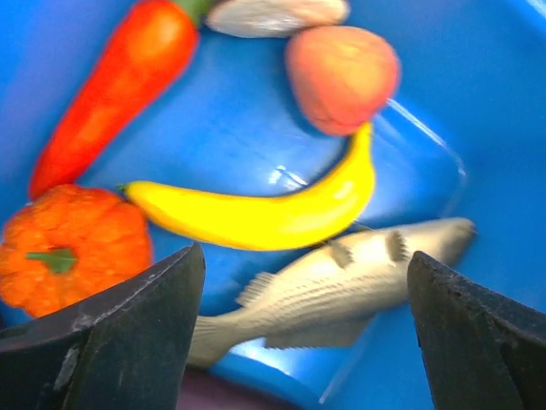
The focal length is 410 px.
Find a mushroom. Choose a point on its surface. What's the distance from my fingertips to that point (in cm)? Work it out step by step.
Where the fingertips would meet: at (303, 262), depth ≈ 14.9 cm
Mushroom: at (264, 6), depth ≈ 21.1 cm
Forward = object depth − fingertip depth = 21.1 − 14.9 = 6.2 cm
Right of the fingertips ≈ -2.1 cm
Down from the fingertips ≈ -12.4 cm
Total distance = √(forward² + right² + down²) = √(6.2² + (-2.1)² + (-12.4)²) = 14.0 cm
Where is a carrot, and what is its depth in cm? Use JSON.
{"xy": [151, 44], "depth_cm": 22.4}
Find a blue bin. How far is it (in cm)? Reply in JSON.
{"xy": [525, 144], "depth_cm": 25.5}
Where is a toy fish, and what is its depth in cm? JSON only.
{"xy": [312, 305], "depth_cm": 26.1}
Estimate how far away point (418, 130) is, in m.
0.30
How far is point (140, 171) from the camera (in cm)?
26.3
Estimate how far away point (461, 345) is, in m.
0.09
